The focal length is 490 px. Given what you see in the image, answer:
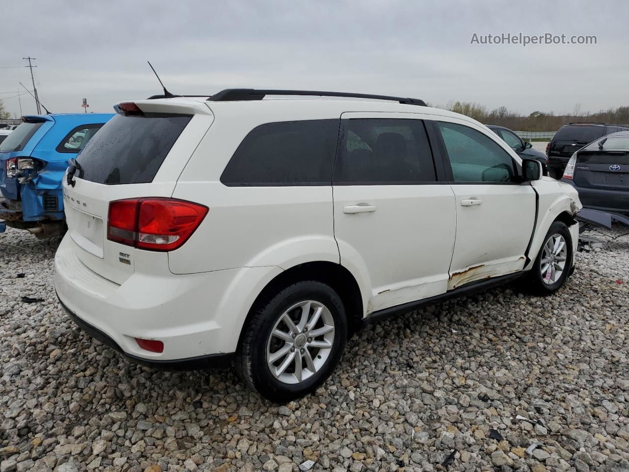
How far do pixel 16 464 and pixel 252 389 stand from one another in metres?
1.22

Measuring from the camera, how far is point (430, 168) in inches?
136

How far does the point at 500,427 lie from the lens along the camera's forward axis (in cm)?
282

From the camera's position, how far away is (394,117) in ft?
11.0

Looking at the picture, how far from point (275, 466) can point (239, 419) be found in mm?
445

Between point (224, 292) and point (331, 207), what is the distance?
80cm

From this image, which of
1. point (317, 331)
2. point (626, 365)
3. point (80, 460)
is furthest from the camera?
point (626, 365)

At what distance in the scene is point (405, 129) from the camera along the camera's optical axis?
3.41 m

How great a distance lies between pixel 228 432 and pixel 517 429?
5.39 ft

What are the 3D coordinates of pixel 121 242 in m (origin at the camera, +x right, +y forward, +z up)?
(-0.97, 2.46, -0.03)

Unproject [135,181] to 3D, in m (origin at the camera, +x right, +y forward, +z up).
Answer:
(-0.90, 2.47, 0.28)

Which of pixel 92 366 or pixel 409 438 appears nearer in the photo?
pixel 409 438

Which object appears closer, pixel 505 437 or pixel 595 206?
pixel 505 437

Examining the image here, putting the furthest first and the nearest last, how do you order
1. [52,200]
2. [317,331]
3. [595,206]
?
[595,206]
[52,200]
[317,331]

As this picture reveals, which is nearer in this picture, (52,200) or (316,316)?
(316,316)

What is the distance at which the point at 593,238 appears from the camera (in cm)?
693

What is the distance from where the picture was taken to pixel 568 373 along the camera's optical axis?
342cm

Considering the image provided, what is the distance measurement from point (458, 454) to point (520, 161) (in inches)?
104

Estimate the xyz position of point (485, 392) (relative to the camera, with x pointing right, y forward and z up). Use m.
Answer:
(1.10, 3.16, -1.01)

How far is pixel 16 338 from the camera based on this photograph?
380 centimetres

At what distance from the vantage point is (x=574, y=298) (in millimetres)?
4844

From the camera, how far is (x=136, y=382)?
10.5ft

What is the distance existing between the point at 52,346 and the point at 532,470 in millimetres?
3277
